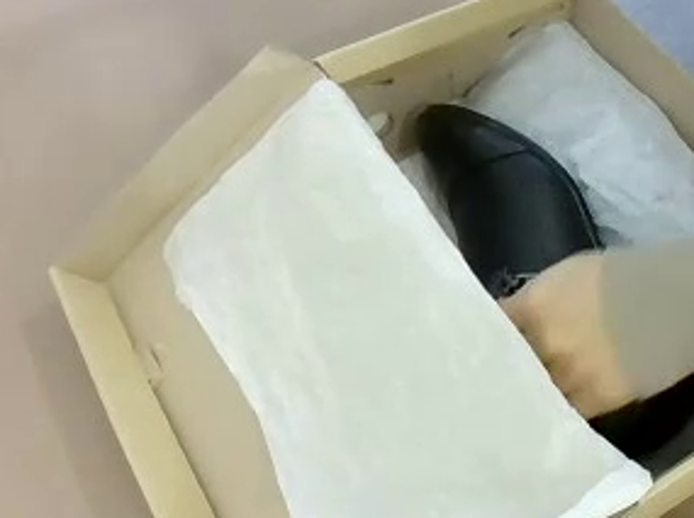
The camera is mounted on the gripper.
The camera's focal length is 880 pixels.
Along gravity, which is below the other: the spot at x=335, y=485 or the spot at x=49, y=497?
The spot at x=49, y=497

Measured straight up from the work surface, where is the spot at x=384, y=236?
About 109mm

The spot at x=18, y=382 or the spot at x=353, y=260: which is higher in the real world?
The spot at x=353, y=260

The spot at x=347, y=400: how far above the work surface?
About 70mm

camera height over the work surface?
About 509mm

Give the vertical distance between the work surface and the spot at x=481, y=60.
About 68mm

